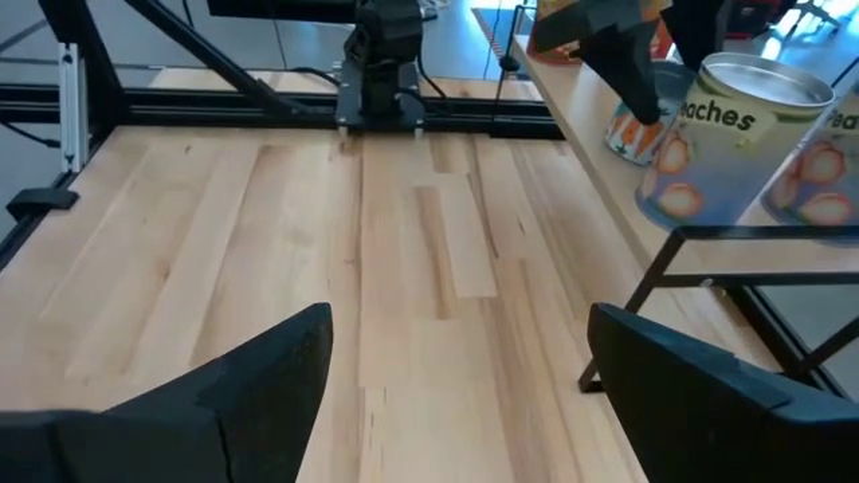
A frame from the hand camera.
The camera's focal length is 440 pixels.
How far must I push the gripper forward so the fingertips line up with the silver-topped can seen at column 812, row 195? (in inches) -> Around 7.4 inches.
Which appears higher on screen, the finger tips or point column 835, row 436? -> The finger tips.
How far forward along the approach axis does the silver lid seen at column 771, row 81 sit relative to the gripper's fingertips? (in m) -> Around 0.176 meters.
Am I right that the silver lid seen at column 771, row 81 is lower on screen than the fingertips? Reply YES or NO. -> NO.
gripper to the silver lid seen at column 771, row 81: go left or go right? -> Right.
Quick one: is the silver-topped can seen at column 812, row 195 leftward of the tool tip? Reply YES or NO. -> NO.
